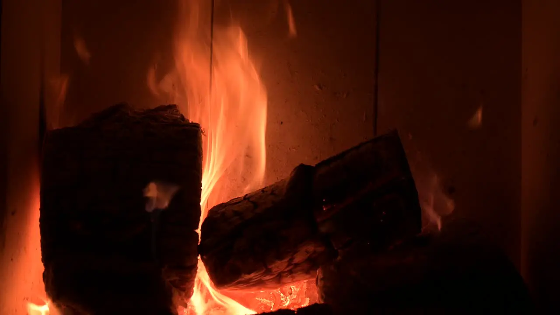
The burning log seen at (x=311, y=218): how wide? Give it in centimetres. roughly 9.6 centimeters
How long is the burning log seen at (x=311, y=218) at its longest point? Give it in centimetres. roughly 23.0 centimeters
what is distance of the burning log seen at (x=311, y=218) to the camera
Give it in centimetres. roughly 82.2 centimeters
